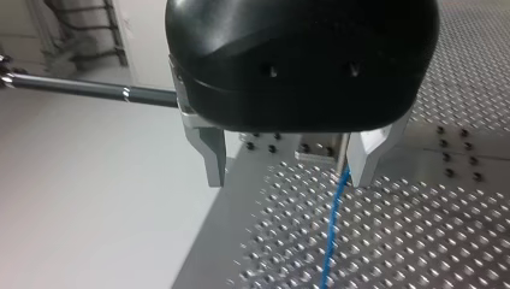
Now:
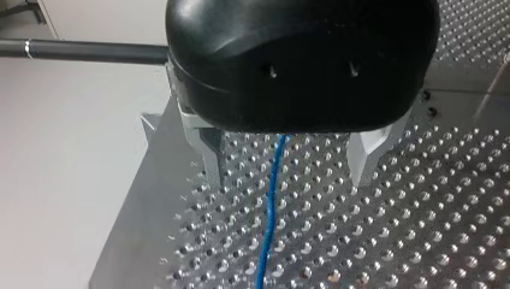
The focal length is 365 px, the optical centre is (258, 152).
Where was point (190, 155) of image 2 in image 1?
[255, 195]
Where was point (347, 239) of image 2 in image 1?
[390, 283]
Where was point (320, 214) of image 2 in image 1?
[367, 259]
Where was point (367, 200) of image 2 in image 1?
[411, 251]
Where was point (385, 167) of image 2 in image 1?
[430, 224]
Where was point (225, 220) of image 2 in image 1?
[281, 253]
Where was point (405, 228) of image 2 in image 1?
[446, 280]
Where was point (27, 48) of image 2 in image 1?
[126, 93]
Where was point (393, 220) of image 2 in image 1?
[435, 272]
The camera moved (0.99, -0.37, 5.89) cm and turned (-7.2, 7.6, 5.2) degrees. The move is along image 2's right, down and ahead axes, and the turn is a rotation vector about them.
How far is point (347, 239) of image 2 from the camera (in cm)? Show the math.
Same point in image 1: (390, 283)
Lens distortion: small
With the camera's turn undone = (390, 283) rotated by (7.2, -7.6, -5.2) degrees = (342, 220)
Disparity in y = 220 - 239 = -19 px
Pixels from centre = 220 - 152 = 68 px
Depth = (focal length * move down - pixels from centre * move ahead) / disparity = (365 * (-0.37) - 68 * 5.89) / (-19) = (-135.05 - 400.52) / (-19) = -535.57 / (-19) = 28.2 cm
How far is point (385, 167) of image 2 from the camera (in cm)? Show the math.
Same point in image 1: (430, 224)
Lens distortion: small
With the camera's turn undone = (430, 224) rotated by (7.2, -7.6, -5.2) degrees = (375, 162)
Disparity in x = 375 - 385 = -10 px
Pixels from centre = 375 - 258 = 117 px
Depth = (focal length * move right - pixels from centre * move ahead) / disparity = (365 * 0.99 - 117 * 5.89) / (-10) = (361.35 - 689.13) / (-10) = -327.78 / (-10) = 32.8 cm
